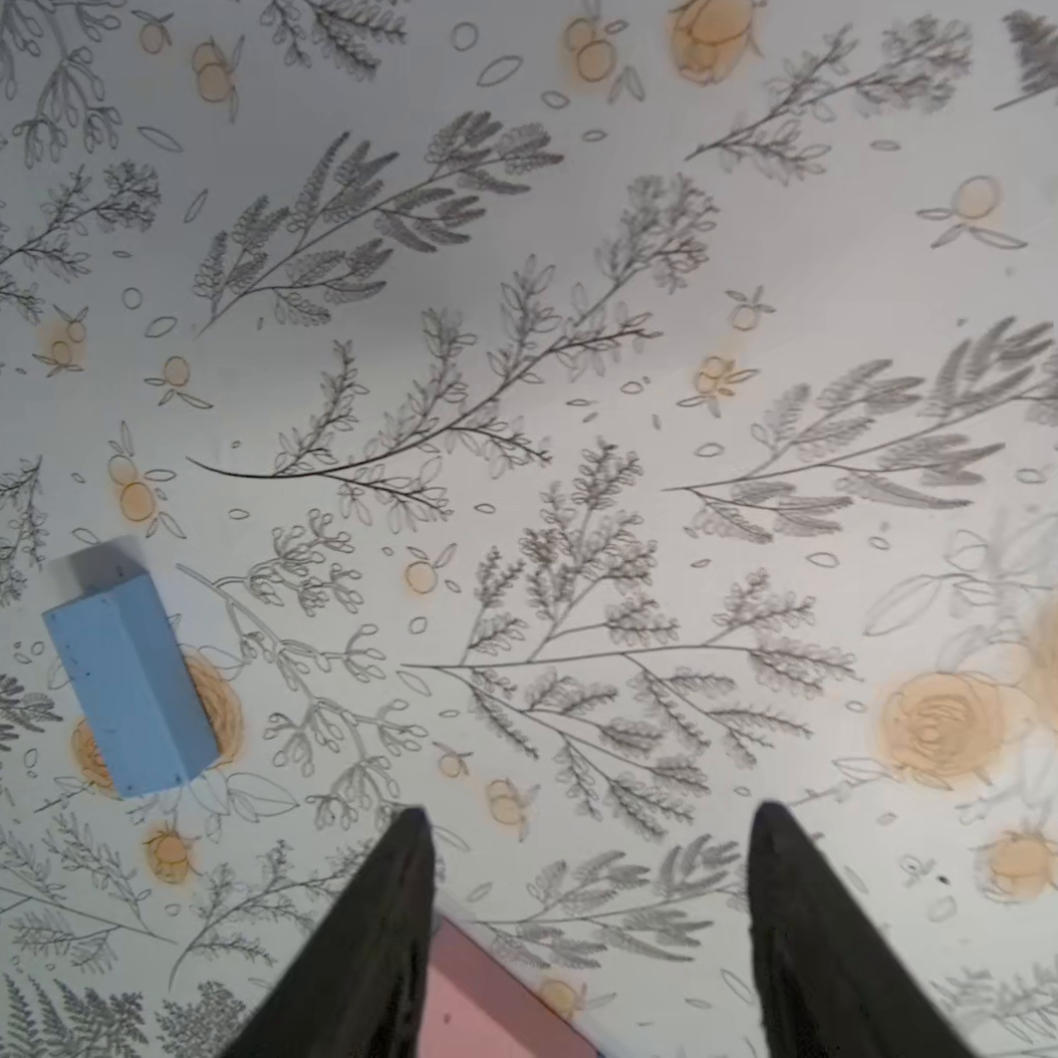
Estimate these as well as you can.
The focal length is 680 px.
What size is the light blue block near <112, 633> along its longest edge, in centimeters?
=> approx. 6.0 centimeters
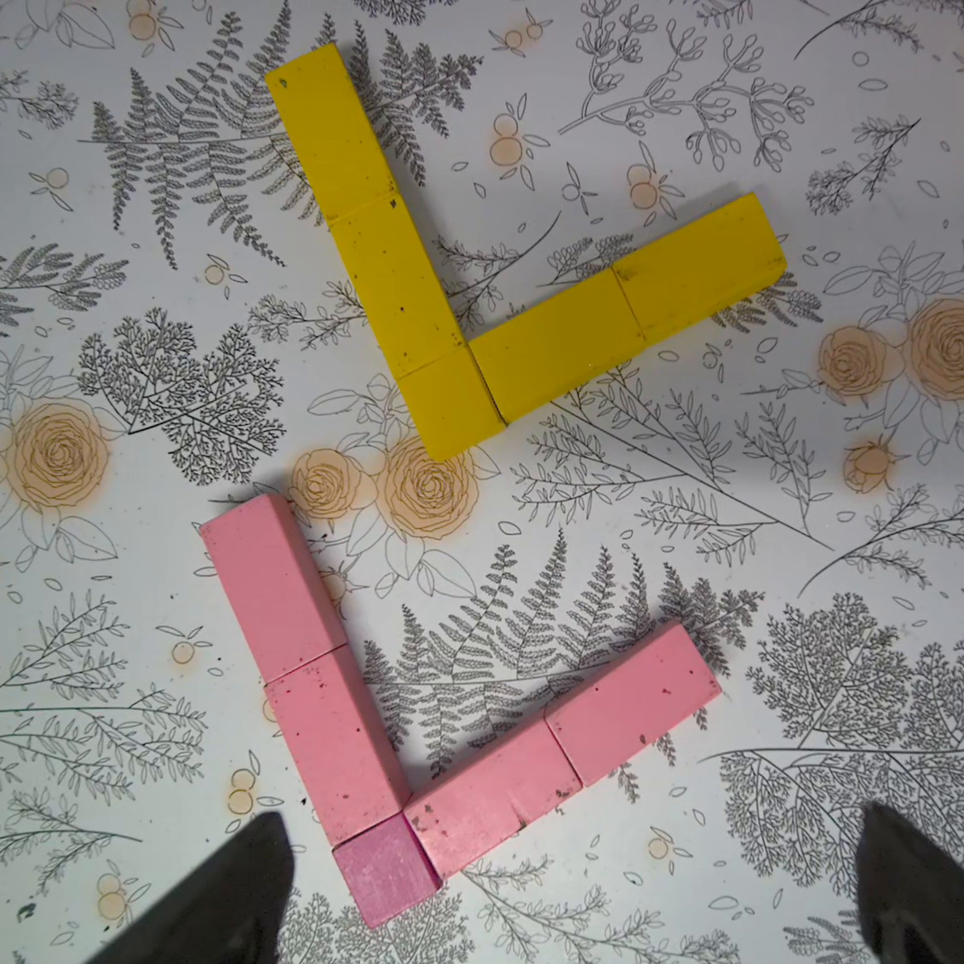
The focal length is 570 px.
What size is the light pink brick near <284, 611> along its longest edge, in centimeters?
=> approx. 6.0 centimeters
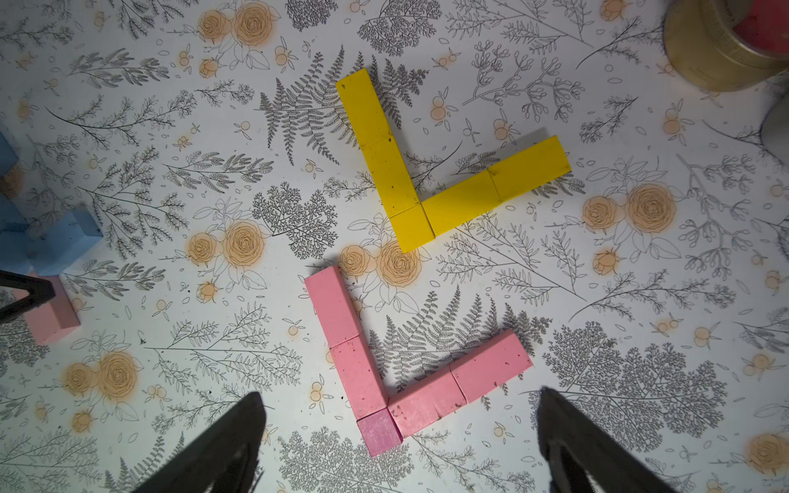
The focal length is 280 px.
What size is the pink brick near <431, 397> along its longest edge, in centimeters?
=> approx. 6.0 centimeters
